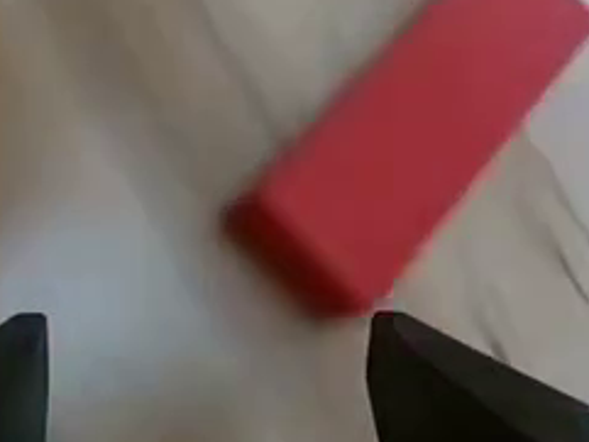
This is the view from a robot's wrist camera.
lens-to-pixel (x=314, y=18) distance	17.0 cm.
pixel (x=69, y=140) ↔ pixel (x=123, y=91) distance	1.5 cm.
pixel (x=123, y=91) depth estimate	14.5 cm.
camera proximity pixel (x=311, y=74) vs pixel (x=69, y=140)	Pixel (x=69, y=140).
